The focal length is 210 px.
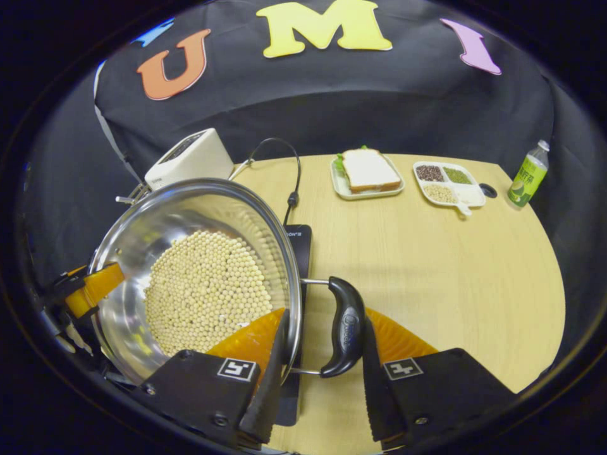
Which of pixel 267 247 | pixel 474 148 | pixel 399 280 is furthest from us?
pixel 474 148

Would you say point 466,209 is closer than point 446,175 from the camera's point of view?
Yes

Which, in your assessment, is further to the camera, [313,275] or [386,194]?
[386,194]

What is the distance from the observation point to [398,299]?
25.7 centimetres

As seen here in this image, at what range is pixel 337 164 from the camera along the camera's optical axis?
432 mm

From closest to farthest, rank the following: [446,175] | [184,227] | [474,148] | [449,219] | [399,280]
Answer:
1. [184,227]
2. [399,280]
3. [449,219]
4. [446,175]
5. [474,148]

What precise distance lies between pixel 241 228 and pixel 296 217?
0.200 meters

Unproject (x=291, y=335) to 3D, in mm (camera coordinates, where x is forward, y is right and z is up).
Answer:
(106, -8, -73)

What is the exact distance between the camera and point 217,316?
17.0 cm

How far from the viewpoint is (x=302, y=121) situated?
53.6 centimetres

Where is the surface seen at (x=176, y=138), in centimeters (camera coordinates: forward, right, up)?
(56.5, -46.5, 36.7)

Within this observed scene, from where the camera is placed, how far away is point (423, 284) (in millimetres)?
261

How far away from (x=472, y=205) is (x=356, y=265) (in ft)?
0.966

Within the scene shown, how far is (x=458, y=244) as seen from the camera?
0.942 ft

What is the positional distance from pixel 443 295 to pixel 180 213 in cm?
38.7

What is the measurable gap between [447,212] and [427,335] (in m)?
0.272

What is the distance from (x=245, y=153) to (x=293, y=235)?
493 millimetres

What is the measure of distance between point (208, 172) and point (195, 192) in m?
0.283

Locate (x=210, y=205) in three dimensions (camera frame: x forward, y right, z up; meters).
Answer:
(0.206, -0.103, 0.027)

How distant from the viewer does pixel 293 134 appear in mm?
576

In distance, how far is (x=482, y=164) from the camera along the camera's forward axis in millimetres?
410

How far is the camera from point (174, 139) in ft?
1.868

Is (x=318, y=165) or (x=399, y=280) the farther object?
(x=318, y=165)
